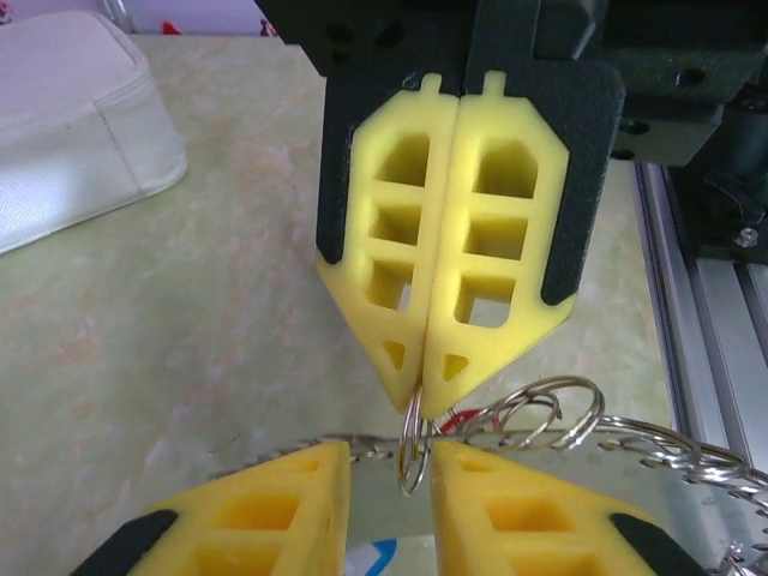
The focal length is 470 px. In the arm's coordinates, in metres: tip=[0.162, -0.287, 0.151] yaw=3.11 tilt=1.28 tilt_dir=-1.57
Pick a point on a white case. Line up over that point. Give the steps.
White case: pixel (91, 144)
Where the gripper would land: below the image
Offset right in the image ≈ -0.234 m
Offset up in the image ≈ 0.272 m
Image right, in the arm's axes = (cos(yaw), sin(yaw)) = (cos(3.11), sin(3.11)) = (-1.000, 0.032)
Image up, in the arm's axes = (-sin(yaw), cos(yaw)) = (-0.032, -1.000)
Move = offset right × image right + offset up × image up = -0.234 × (-1.000, 0.032) + 0.272 × (-0.032, -1.000) = (0.225, -0.279) m
New position = tip + move = (0.162, -0.287) + (0.225, -0.279) = (0.387, -0.566) m
Length of the move = √(0.225² + (-0.279)²) = 0.358 m
Already lined up (within 0.02 m)? 0.358 ≥ 0.02, so no
